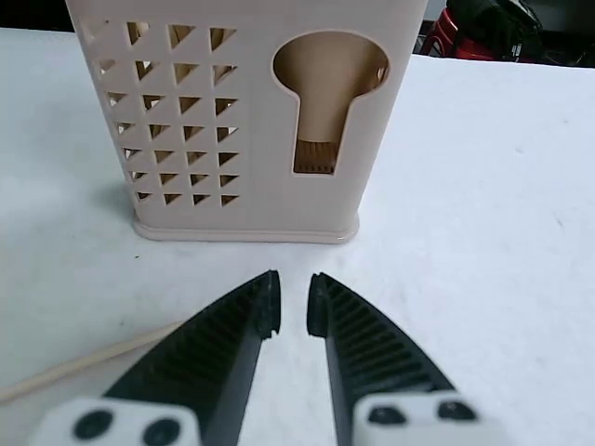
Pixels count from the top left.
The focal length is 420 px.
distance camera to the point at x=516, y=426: 20.2 centimetres.
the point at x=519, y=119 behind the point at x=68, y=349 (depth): 17.3 centimetres.
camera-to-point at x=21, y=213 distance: 25.6 centimetres.
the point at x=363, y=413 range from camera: 7.4 centimetres.
